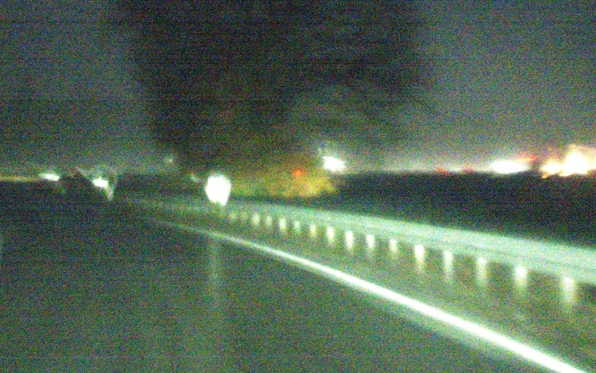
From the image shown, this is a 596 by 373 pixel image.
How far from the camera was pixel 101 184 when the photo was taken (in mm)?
56457

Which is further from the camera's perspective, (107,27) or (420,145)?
(420,145)

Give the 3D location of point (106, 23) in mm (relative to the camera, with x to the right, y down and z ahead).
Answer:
(-6069, -5129, 36515)

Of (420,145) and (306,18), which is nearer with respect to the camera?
(306,18)

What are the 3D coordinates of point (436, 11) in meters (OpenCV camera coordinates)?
(4.25, -5.31, 35.30)

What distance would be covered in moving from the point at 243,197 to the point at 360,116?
4851 mm

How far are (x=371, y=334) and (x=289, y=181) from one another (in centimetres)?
2319

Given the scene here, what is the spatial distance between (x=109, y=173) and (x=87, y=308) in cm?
4473

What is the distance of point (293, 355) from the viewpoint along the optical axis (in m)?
9.33

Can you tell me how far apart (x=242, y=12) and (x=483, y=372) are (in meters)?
27.6

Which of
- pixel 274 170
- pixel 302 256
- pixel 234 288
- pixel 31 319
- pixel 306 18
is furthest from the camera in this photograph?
pixel 274 170

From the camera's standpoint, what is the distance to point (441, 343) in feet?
33.0

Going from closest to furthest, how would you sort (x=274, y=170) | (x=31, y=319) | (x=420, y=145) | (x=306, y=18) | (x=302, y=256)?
(x=31, y=319)
(x=302, y=256)
(x=306, y=18)
(x=274, y=170)
(x=420, y=145)

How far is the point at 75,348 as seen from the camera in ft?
31.9

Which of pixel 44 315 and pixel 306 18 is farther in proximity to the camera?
pixel 306 18

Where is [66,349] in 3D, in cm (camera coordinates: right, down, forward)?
(-195, 136, 969)

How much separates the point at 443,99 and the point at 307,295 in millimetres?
27294

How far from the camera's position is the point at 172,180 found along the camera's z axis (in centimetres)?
5100

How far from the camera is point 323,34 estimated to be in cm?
3619

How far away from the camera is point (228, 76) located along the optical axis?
115ft

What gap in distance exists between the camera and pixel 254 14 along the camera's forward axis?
110 feet

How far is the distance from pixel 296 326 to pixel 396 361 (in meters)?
2.03

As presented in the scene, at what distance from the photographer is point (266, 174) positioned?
34.1 m
